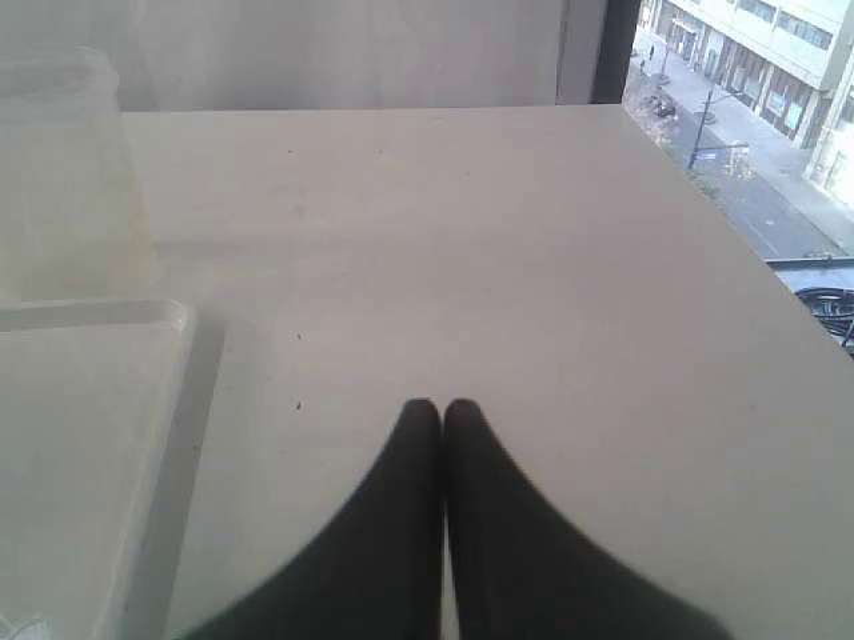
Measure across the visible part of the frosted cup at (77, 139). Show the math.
True size ≈ 15.4 cm
Edge pixels: (77, 51), (77, 298)
Size in pixels = 298 - 51 = 247 px
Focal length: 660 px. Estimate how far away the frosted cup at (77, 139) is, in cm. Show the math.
Depth = focal length * true size / size in pixels = 660 * 15.4 / 247 = 41.1 cm
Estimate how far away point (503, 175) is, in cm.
62.2
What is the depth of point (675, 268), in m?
0.487
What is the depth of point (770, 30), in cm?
177.7
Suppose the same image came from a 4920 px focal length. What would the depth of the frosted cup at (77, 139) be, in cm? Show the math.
Depth = focal length * true size / size in pixels = 4920 * 15.4 / 247 = 306.8 cm
